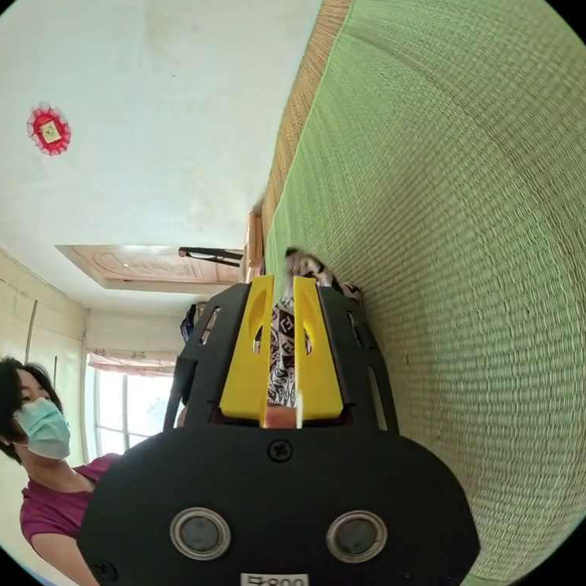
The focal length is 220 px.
From the lens, the spot at pixel [246, 234] is about 1.54 metres away.
The depth of the spot at pixel [129, 364] minus the depth of the spot at pixel [248, 232] comes out to 1.90 metres.
The spot at pixel [106, 154] and the spot at pixel [248, 232] are 0.95 metres apart.
The z-distance from the camera to the spot at pixel [171, 333] is 3.58 metres.
Taking depth into account, the spot at pixel [129, 364] and the spot at pixel [137, 252] are 2.64 metres apart.
The spot at pixel [137, 252] has a depth from the camera of 1.81 metres.
Of the spot at pixel [106, 154] and the spot at pixel [146, 398], the camera is closer to the spot at pixel [106, 154].
Between the spot at pixel [246, 234] and the spot at pixel [146, 398], the distance is 3.96 metres.
